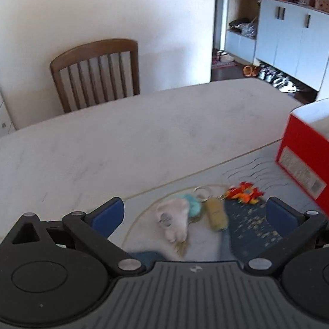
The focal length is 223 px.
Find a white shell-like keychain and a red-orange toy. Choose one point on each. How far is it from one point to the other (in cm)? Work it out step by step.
White shell-like keychain: at (172, 216), depth ≈ 26.7 cm
Red-orange toy: at (243, 193), depth ≈ 32.3 cm
Gap across the image ≈ 10.2 cm
Depth gap = 32.3 - 26.7 = 5.6 cm
Total distance = √(gap across the image² + depth gap²) = √(10.2² + 5.6²) = 11.6 cm
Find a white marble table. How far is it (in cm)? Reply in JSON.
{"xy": [109, 138], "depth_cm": 42.4}
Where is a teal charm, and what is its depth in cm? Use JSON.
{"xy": [193, 202], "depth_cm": 29.7}
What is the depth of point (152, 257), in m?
0.25
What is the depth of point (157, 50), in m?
1.16
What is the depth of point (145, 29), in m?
1.05
